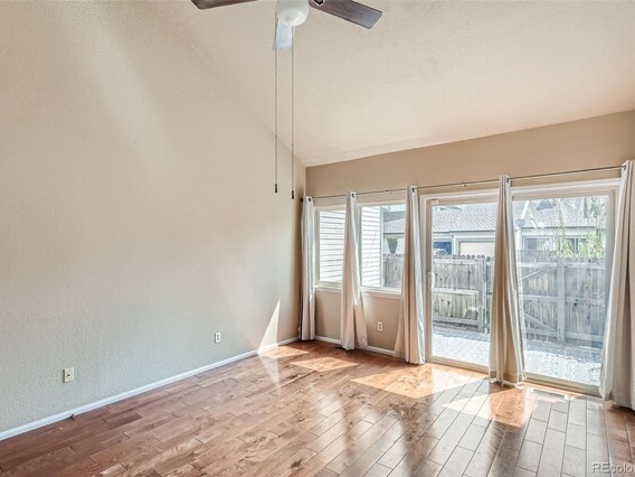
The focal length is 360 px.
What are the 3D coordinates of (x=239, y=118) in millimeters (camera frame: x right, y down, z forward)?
(-967, -1487, 4483)

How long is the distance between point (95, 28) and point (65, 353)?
2.81 m

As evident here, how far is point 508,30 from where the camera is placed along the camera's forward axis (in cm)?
291

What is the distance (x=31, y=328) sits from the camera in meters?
2.79

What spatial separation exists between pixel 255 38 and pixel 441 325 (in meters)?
3.78

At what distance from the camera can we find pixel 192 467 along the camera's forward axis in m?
2.33

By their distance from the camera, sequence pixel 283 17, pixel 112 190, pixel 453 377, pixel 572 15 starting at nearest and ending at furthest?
pixel 283 17, pixel 572 15, pixel 112 190, pixel 453 377

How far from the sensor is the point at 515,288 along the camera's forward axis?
3753mm

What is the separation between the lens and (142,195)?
11.5ft

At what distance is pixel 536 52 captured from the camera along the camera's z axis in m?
3.02

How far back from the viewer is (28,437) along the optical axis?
267cm

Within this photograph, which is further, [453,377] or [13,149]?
[453,377]

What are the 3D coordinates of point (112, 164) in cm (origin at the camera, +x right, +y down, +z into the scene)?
(-189, -68, 329)

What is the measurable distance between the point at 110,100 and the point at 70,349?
7.28 feet

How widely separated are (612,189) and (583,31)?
1492mm

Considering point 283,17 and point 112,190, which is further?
point 112,190

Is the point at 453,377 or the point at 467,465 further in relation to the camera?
the point at 453,377

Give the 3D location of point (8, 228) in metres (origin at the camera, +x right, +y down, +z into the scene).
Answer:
(-2.32, -0.07, 2.67)

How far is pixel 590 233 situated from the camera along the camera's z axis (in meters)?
3.59

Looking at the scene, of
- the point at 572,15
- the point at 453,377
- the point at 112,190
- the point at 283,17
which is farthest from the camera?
the point at 453,377

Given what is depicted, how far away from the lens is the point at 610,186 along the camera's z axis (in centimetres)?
346

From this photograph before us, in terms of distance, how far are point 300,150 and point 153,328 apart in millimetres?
3002

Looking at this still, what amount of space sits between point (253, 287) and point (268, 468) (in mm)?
2533
